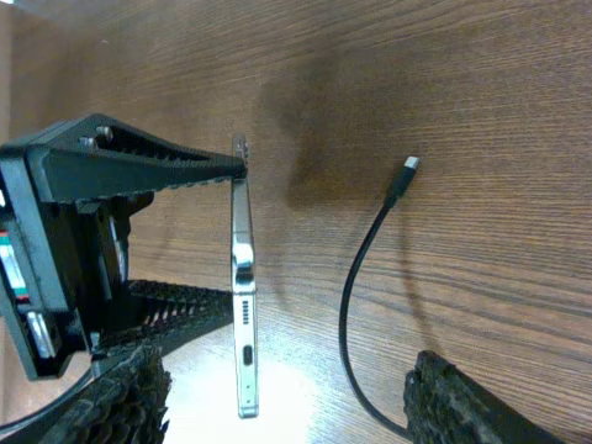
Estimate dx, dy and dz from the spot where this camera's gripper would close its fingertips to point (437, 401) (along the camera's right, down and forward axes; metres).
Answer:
(0.030, 0.002, -0.014)

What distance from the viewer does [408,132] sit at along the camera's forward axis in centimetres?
23.8

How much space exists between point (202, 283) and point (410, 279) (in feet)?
0.639

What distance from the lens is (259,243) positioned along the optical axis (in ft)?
1.029

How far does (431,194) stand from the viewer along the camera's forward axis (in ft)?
0.751

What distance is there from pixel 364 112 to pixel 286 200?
0.085 metres

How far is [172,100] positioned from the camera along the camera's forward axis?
398mm

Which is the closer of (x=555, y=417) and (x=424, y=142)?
(x=555, y=417)

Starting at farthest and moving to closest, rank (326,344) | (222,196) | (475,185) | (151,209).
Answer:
(151,209)
(222,196)
(326,344)
(475,185)

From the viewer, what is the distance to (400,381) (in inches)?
9.35

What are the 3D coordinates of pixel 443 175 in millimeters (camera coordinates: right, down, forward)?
(83, -26, 224)

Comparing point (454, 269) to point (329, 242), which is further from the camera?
point (329, 242)

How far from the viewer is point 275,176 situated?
1.001ft

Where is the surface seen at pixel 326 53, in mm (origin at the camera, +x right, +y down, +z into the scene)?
(21, -117, 278)

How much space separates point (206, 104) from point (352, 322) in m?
0.233

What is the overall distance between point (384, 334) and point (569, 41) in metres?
0.181

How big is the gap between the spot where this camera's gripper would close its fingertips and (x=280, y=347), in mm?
212

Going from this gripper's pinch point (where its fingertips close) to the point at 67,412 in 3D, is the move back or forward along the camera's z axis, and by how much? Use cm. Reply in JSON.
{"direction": "back", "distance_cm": 3.4}

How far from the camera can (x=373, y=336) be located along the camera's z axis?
0.818 feet

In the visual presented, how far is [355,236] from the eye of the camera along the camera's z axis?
0.259 m

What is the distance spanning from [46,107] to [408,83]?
0.609 m

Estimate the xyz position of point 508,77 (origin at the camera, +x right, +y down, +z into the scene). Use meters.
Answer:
(0.109, -0.074, 0.204)

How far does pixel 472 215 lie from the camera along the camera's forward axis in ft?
0.701

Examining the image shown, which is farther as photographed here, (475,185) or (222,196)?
(222,196)

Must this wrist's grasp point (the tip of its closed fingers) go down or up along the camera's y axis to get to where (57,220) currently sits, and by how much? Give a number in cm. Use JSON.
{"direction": "up", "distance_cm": 3.5}

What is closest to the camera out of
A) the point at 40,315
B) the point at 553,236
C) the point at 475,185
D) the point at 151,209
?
the point at 40,315
